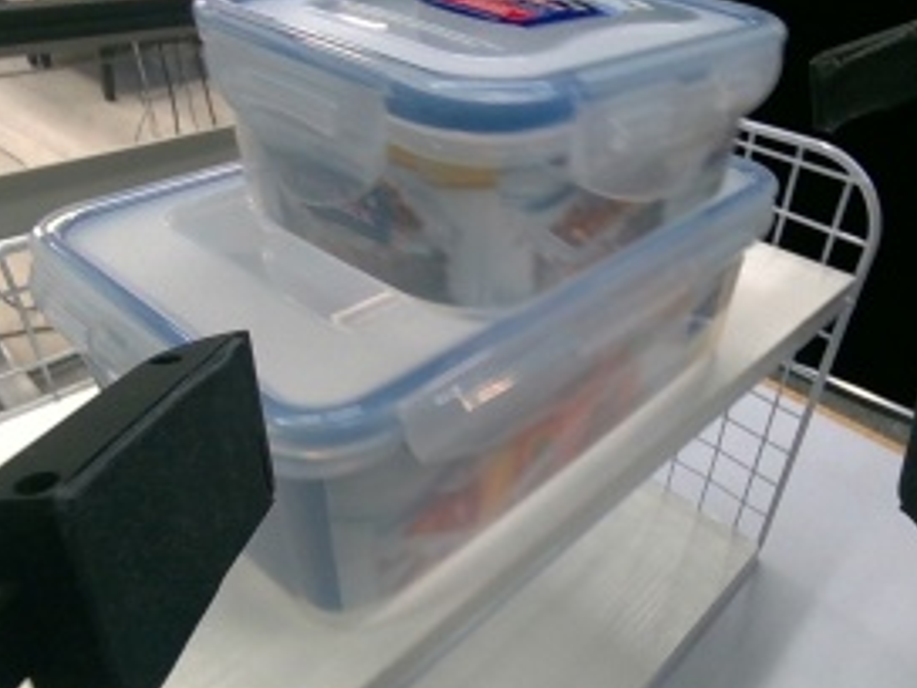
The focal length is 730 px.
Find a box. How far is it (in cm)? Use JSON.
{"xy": [490, 126], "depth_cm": 13.5}
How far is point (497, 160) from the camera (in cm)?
13.9
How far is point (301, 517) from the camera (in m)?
0.150
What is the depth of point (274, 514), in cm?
15.8
